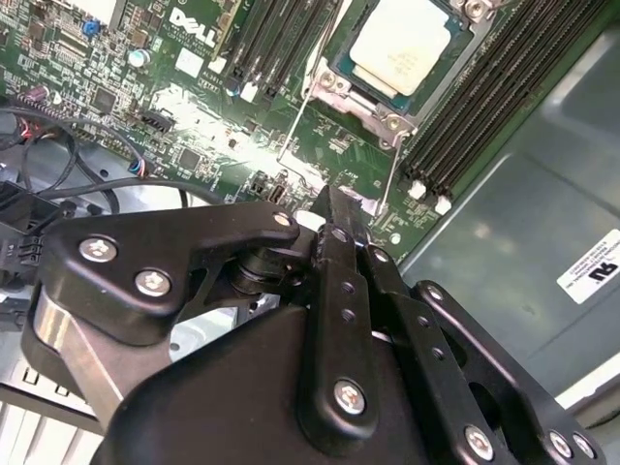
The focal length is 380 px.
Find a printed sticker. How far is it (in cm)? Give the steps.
Position in the image: (591, 266)
Opposite edges: (585, 254), (609, 280)
Apparent span = √((609 − 585)² + (280 − 254)²) = 35 px
Actual span ≈ 1.4 cm
Distance from the camera = focal length × actual span ÷ apparent span = 380 × 1.4 ÷ 35 = 15.2 cm
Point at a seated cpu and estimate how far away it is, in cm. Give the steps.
Position in the image: (402, 46)
Opposite edges: (366, 21), (434, 66)
Apparent span = √((434 − 366)² + (66 − 21)²) = 82 px
Actual span ≈ 4.5 cm
Distance from the camera = focal length × actual span ÷ apparent span = 380 × 4.5 ÷ 82 = 20.9 cm
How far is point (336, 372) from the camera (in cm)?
6.6
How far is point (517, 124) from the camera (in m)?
0.233
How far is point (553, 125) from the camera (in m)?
0.211
